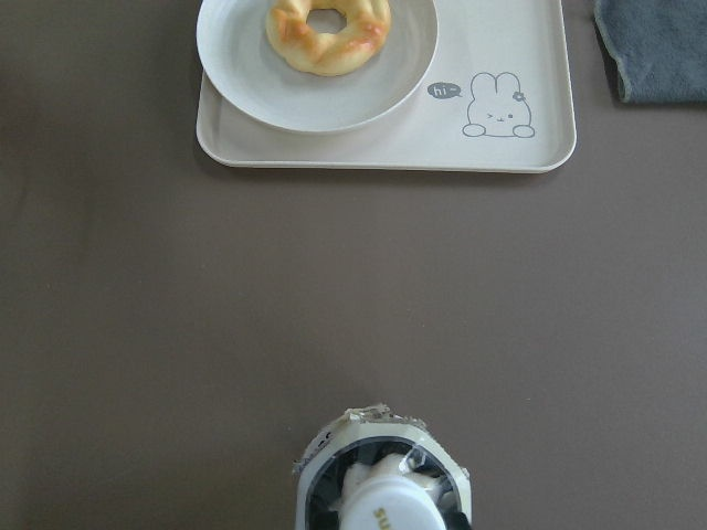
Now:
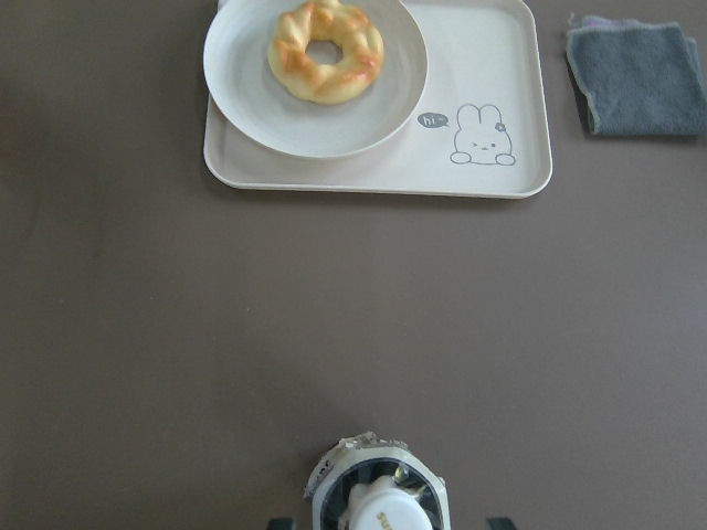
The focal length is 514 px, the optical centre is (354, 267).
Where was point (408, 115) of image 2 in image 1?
[415, 85]
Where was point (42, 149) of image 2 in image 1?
[33, 129]
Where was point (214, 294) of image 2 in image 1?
[206, 278]
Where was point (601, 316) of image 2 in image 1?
[631, 303]
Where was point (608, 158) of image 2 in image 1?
[640, 128]
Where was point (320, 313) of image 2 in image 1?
[318, 298]
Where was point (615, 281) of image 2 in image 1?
[648, 264]
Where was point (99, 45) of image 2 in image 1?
[93, 21]
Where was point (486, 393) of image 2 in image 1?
[499, 388]
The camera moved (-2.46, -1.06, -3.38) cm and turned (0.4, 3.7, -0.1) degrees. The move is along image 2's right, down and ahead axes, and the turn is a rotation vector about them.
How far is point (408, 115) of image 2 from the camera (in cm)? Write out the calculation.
Same point in image 1: (415, 85)
Lens distortion: small
Corrected for the turn = (415, 85) rotated by (-0.4, -3.7, 0.1) degrees = (382, 90)
Shift in x = 382 − 408 = -26 px
Pixels from centre = 382 − 354 = 28 px
Depth = (focal length × move right − pixels from centre × move ahead) / shift = (514 × (-2.46) − 28 × (-3.38)) / (-26) = (-1264.44 − (-94.64)) / (-26) = -1169.8 / (-26) = 45.0 cm
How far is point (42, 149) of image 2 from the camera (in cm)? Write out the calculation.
Same point in image 1: (33, 129)
Lens distortion: small
Corrected for the turn = (33, 129) rotated by (-0.4, -3.7, 0.1) degrees = (-14, 126)
Shift in x = -14 − 42 = -56 px
Pixels from centre = -14 − 354 = -368 px
Depth = (focal length × move right − pixels from centre × move ahead) / shift = (514 × (-2.46) − (-368) × (-3.38)) / (-56) = (-1264.44 − 1243.84) / (-56) = -2508.28 / (-56) = 44.8 cm
